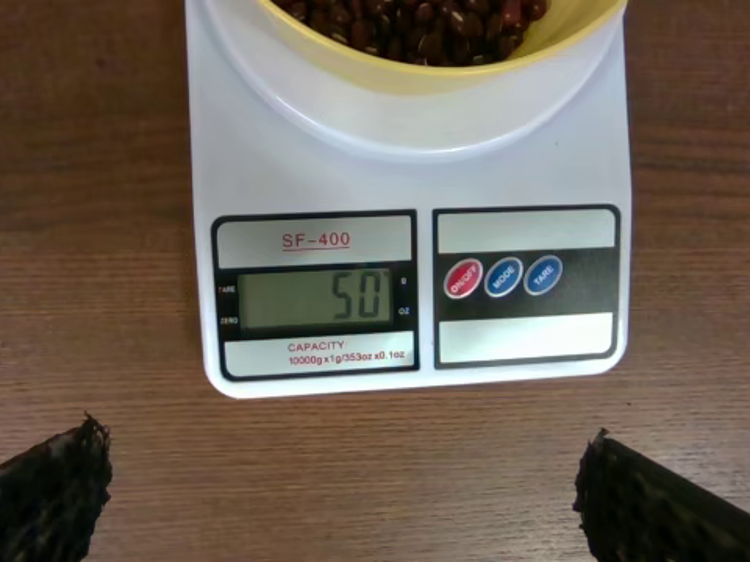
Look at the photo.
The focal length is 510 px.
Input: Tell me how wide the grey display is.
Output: ~18 mm
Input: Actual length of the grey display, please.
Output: ~50 mm
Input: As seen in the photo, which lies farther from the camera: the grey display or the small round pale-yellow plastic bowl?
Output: The grey display
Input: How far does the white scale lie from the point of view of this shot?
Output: ~172 mm
